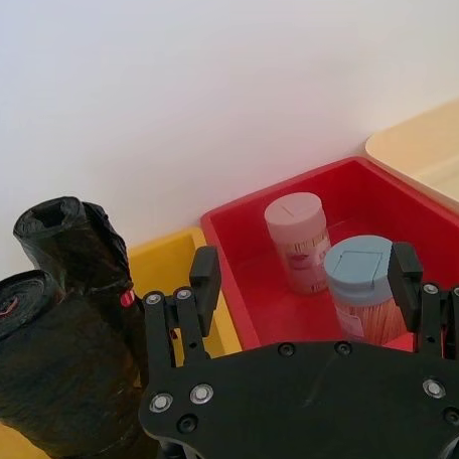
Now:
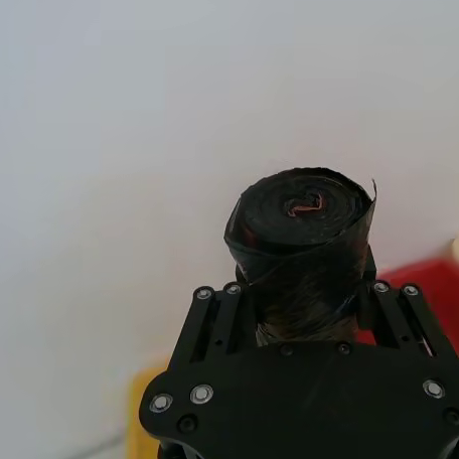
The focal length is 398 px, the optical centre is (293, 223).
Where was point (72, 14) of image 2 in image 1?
out of view
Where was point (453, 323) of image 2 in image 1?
[369, 224]
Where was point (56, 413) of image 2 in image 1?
out of view
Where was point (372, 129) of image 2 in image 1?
[253, 6]
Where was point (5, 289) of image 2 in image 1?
out of view
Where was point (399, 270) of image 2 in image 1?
[310, 173]
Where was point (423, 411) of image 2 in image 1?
on the gripper
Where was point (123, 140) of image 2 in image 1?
out of view
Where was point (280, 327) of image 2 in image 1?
moved
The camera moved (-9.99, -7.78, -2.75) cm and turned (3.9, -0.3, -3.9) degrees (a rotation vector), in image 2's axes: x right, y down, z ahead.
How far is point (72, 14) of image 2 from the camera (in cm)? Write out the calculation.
In image 1: out of view, so can't triangulate
Estimated depth ≈ 25.5 cm
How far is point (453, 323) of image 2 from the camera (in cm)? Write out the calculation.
In image 1: (369, 224)
Lens distortion: small
With the camera's turn undone = (369, 224) rotated by (-3.9, 0.3, 3.9) degrees = (370, 256)
Disparity in x = 370 − 453 = -83 px
Pixels from centre = 370 − 293 = 77 px
Depth = (focal length × move right − pixels from centre × move ahead) / disparity = (398 × (-9.99) − 77 × (-2.75)) / (-83) = (-3976.02 − (-211.75)) / (-83) = -3764.27 / (-83) = 45.4 cm
